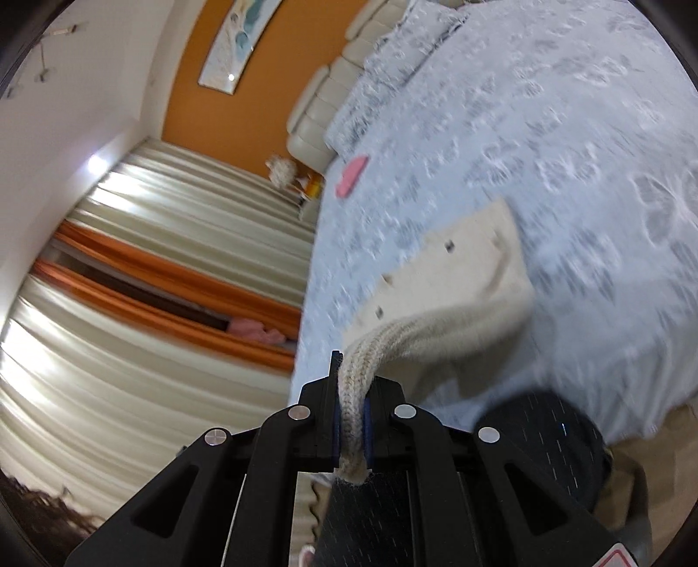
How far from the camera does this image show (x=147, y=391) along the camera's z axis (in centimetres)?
104.0

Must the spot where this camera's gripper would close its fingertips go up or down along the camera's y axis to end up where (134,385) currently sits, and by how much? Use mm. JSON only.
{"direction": "down", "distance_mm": 441}

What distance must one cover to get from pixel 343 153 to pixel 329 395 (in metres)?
1.68

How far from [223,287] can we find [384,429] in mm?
1687

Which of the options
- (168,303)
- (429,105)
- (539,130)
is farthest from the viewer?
(168,303)

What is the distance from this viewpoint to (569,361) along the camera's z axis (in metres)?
0.21

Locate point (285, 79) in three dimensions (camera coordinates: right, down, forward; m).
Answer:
(-0.497, -1.613, 1.521)

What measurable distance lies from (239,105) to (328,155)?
901 mm

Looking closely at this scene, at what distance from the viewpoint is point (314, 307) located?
1.01 m

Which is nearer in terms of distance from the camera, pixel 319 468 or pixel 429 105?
pixel 319 468

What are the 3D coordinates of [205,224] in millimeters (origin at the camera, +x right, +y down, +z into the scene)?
(-1060, -504, 1721)

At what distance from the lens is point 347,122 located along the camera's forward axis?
55.34 inches

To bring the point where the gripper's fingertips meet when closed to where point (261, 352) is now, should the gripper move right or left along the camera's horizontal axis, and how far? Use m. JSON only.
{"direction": "left", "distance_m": 0.515}

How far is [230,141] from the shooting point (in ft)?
6.34

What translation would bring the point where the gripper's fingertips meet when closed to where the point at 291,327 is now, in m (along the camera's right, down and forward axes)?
(-0.401, 0.190, 1.658)

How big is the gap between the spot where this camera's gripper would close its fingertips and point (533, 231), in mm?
336

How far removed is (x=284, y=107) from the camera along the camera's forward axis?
5.660 ft

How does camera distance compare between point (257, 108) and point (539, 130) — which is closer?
point (539, 130)

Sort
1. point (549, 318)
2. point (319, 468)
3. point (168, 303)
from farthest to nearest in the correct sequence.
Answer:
point (168, 303)
point (549, 318)
point (319, 468)

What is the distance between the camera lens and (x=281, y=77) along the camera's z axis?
4.937 ft

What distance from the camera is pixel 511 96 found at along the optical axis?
1.306 ft

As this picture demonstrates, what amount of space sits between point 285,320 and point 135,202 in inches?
57.76

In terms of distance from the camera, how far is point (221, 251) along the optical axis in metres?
1.70

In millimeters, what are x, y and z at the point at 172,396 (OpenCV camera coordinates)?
(-931, 535, 1113)

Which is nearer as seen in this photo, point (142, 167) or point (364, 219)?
point (364, 219)

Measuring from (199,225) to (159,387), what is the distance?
1154 mm

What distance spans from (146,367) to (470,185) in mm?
1574
